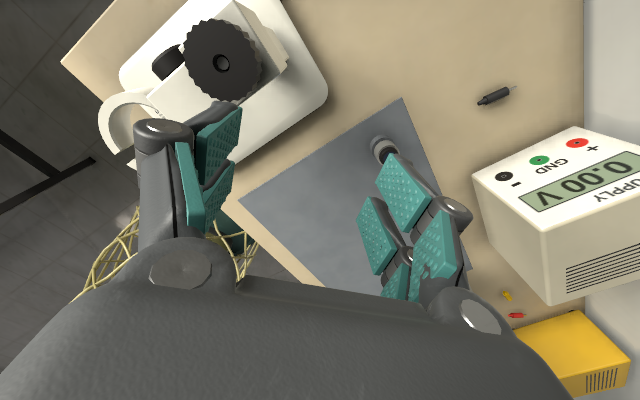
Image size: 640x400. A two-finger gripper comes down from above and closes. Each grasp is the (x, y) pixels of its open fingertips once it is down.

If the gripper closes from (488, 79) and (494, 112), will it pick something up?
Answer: Yes

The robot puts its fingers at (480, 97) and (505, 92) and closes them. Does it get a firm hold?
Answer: No

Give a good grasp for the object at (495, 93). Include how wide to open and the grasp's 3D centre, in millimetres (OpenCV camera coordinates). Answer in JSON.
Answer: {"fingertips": [[492, 82], [497, 104]], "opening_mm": 35, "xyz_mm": [249, -151, 339]}

